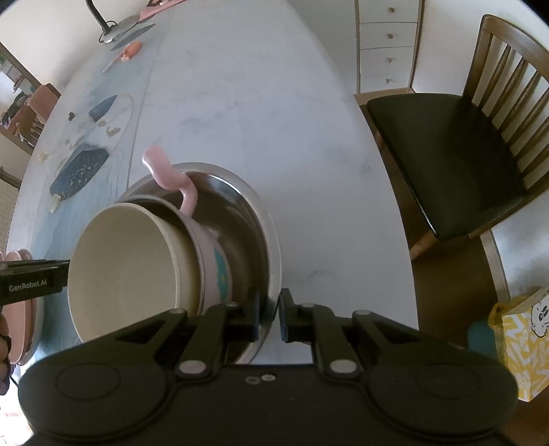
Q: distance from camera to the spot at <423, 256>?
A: approximately 85 centimetres
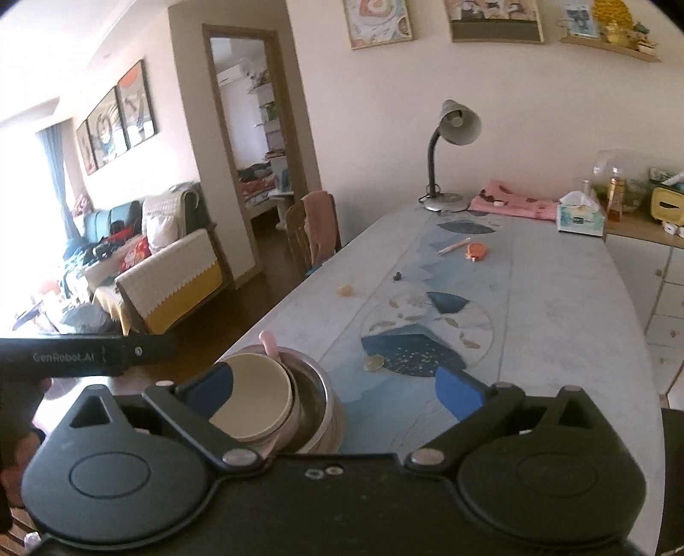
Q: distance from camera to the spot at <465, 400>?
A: approximately 10 centimetres
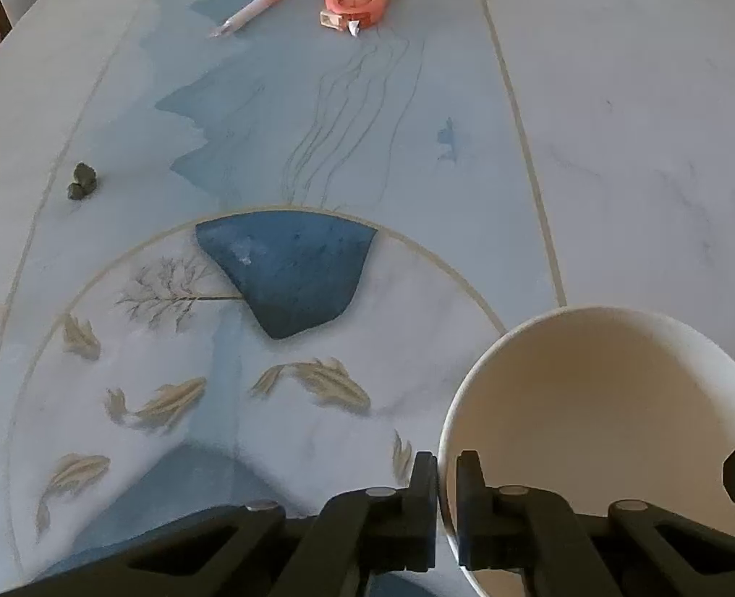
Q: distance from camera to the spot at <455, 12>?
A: approximately 37 centimetres
